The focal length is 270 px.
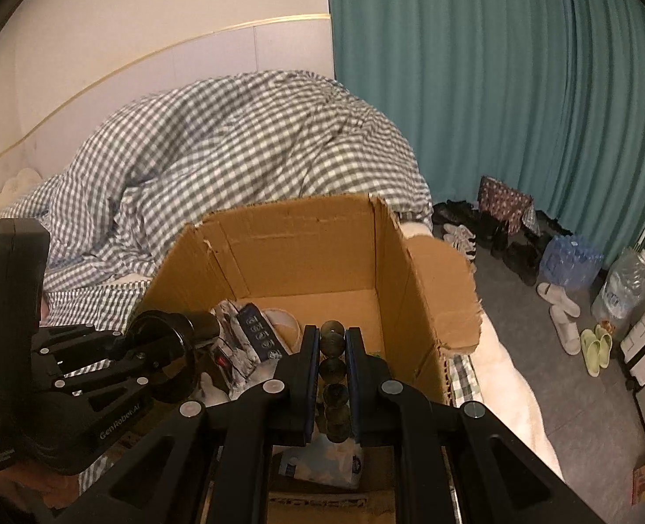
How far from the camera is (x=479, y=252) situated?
1320 mm

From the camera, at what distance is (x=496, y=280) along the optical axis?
115.4 cm

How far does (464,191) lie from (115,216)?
1.764 m

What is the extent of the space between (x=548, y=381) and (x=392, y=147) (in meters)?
1.041

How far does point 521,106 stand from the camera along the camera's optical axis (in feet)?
3.619

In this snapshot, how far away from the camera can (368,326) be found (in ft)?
1.072

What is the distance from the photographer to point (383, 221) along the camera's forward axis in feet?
0.907

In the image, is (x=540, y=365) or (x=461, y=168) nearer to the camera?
(x=540, y=365)

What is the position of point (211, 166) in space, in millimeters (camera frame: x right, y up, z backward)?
(-173, 148, -378)

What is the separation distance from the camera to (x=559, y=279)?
1.005 m

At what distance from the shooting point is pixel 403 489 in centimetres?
3.9

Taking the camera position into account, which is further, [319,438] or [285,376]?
[319,438]

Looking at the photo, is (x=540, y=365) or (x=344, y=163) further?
(x=540, y=365)

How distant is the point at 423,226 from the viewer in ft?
1.560

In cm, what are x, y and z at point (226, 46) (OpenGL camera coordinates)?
(-42.9, 94.2, -85.1)

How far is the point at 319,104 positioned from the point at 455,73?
1.160 meters

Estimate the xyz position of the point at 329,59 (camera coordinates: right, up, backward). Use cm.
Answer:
(2.3, 88.7, -94.3)

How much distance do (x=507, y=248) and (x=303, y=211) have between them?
1440 mm

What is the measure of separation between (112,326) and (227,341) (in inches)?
12.48

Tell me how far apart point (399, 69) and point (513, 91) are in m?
0.749

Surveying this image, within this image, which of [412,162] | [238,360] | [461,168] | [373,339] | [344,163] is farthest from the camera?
[461,168]

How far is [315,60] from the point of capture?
0.941 m

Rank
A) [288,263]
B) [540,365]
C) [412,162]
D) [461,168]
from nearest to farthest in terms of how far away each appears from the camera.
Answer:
[288,263]
[412,162]
[540,365]
[461,168]
